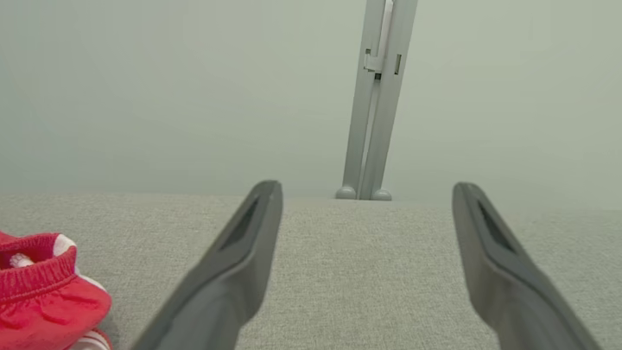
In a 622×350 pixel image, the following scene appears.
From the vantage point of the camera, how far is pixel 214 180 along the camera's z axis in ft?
2.60

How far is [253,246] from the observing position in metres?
0.09

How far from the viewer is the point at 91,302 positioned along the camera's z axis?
25.2 cm

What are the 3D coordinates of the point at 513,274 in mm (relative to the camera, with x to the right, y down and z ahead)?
(38, 19, 75)

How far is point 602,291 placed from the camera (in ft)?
1.18

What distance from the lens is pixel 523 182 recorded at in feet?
2.75

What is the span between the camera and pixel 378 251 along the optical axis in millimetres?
393

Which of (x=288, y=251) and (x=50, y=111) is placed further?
(x=50, y=111)

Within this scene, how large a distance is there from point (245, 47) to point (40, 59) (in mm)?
312

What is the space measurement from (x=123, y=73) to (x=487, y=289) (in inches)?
28.56

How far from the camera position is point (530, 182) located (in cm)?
83.9

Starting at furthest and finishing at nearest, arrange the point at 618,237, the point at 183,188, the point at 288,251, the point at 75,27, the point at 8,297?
1. the point at 183,188
2. the point at 75,27
3. the point at 618,237
4. the point at 288,251
5. the point at 8,297

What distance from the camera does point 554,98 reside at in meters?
0.76

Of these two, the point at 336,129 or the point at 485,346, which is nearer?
the point at 485,346

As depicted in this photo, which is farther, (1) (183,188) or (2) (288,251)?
(1) (183,188)

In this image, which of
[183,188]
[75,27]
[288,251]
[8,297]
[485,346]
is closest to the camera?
[8,297]

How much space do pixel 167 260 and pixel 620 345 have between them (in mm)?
366

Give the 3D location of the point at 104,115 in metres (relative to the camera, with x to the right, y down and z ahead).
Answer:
(-0.335, -0.098, 0.726)

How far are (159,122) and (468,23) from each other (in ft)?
1.80

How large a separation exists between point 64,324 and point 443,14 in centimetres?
67.1

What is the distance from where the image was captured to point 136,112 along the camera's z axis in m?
0.73

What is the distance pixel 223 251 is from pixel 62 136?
0.76 m

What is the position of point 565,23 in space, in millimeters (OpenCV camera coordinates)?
(452, -270, 704)
